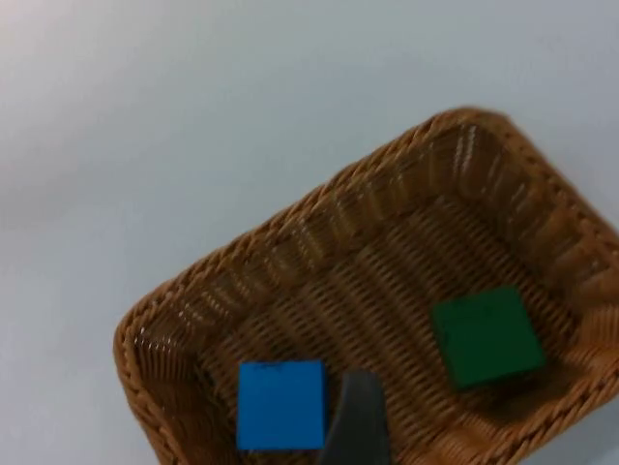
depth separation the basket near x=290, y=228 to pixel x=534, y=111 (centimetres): 7.5
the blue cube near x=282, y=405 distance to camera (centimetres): 34.2
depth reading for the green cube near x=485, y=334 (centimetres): 34.1
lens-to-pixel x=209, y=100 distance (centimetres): 48.5
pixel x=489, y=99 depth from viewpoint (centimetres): 45.7
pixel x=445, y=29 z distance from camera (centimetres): 48.2
